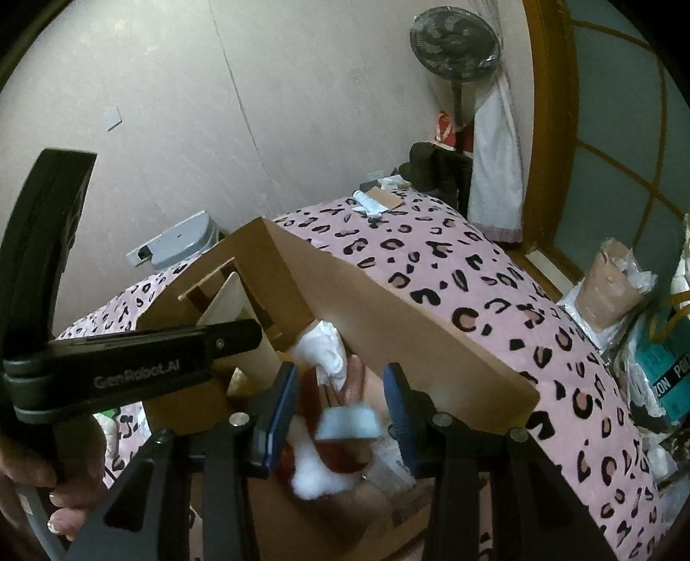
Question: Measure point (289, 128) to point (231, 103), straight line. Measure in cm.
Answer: approx. 27.7 centimetres

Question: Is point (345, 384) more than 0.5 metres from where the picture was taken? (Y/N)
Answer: N

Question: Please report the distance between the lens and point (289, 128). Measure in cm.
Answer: approx. 93.2 centimetres

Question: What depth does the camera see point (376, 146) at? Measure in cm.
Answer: approx. 108.8 centimetres

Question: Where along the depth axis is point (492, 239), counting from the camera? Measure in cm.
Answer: approx. 105.0 centimetres

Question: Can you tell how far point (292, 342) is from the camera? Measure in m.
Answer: approx. 0.304 metres

